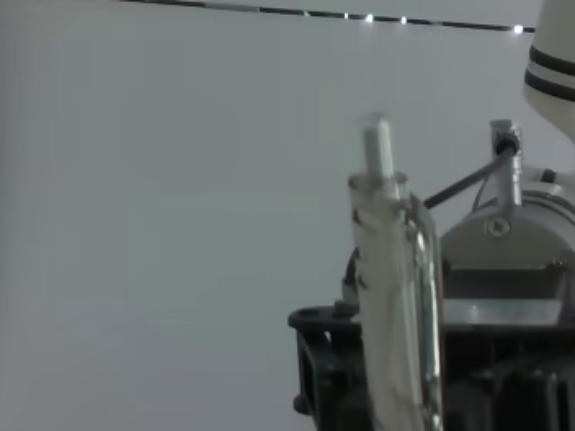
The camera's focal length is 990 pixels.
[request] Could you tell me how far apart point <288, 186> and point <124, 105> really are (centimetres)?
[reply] ~15.4 cm
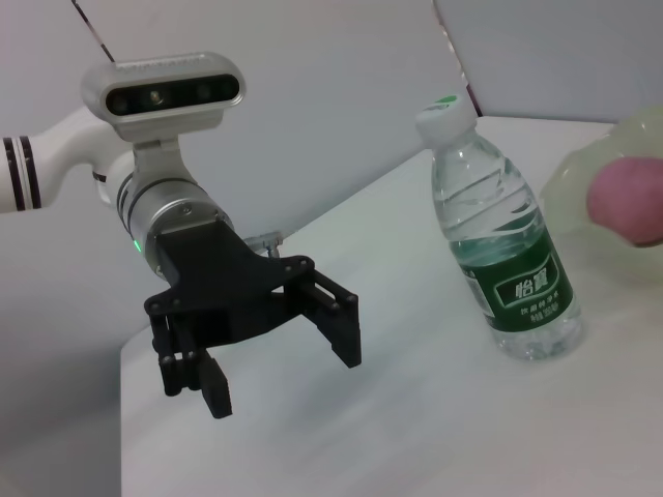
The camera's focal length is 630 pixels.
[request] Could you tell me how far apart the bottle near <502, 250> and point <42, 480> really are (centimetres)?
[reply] ~75.4 cm
